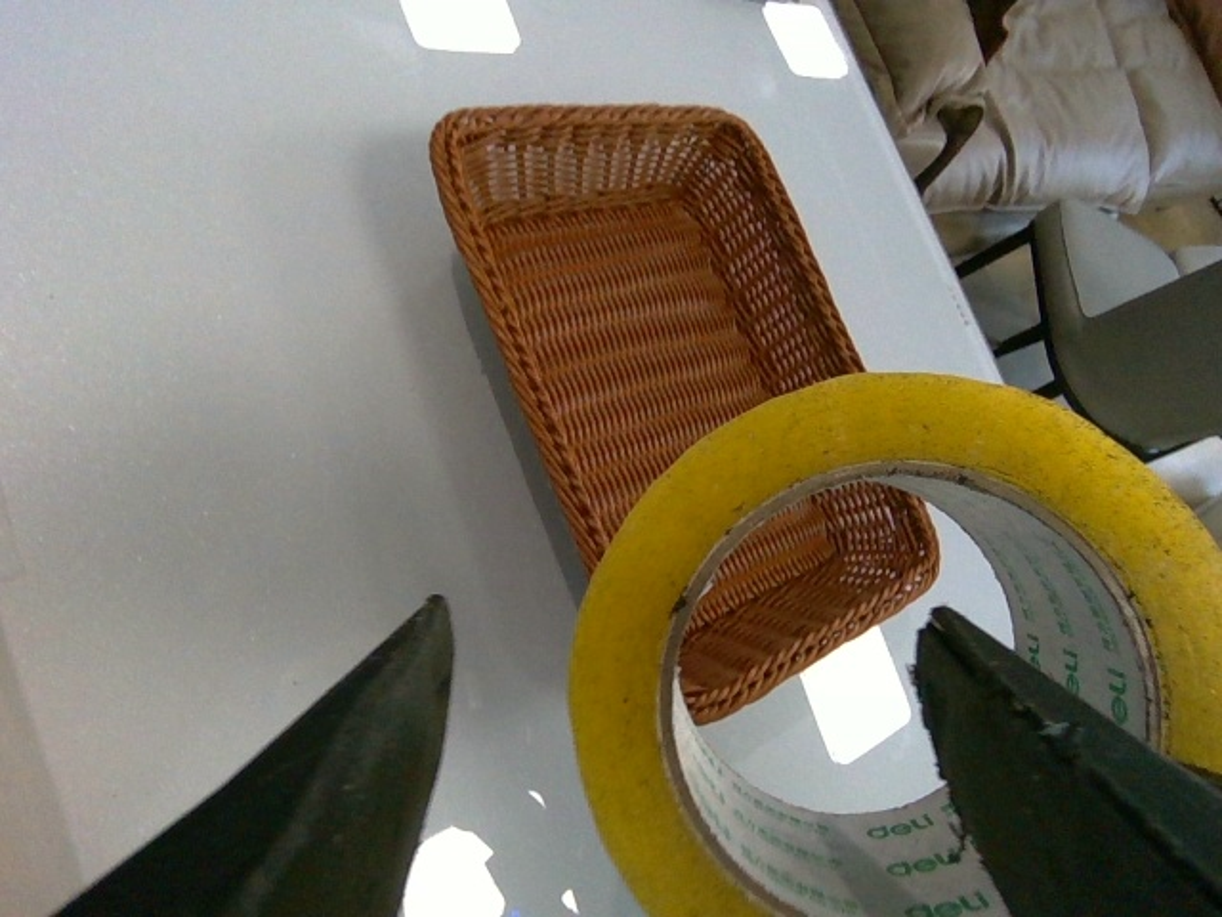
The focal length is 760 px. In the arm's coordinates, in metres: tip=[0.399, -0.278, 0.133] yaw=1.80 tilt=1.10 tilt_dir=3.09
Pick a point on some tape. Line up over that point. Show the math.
Tape: at (631, 652)
Where the gripper would land: (614, 655)
Offset right in the picture ~ 0.002 m
Offset up in the picture ~ 0.001 m
Picture right, in the arm's axes = (cos(yaw), sin(yaw)) = (cos(1.80), sin(1.80)) = (-0.227, 0.974)
Picture up, in the arm's axes = (-sin(yaw), cos(yaw)) = (-0.974, -0.227)
Move = offset right * picture right + offset up * picture up = 0.002 * (-0.227, 0.974) + 0.001 * (-0.974, -0.227) = (-0.001, 0.002) m
Target = tip + move = (0.399, -0.278) + (-0.001, 0.002) = (0.398, -0.276) m
Distance to move = sqrt((-0.001)**2 + 0.002**2) = 0.002 m
Lined up before moving (within 0.02 m)? 0.002 < 0.02, so yes
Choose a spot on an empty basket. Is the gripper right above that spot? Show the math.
Empty basket: at (631, 308)
Where the gripper would land: (614, 655)
Offset right in the picture ~ 0.137 m
Offset up in the picture ~ 0.287 m
Picture right, in the arm's axes = (cos(yaw), sin(yaw)) = (cos(1.80), sin(1.80)) = (-0.227, 0.974)
Picture up, in the arm's axes = (-sin(yaw), cos(yaw)) = (-0.974, -0.227)
Move = offset right * picture right + offset up * picture up = 0.137 * (-0.227, 0.974) + 0.287 * (-0.974, -0.227) = (-0.311, 0.068) m
Target = tip + move = (0.399, -0.278) + (-0.311, 0.068) = (0.088, -0.210) m
Distance to move = sqrt((-0.311)**2 + 0.068**2) = 0.318 m
Lined up (within 0.02 m)? 0.318 >= 0.02, so no
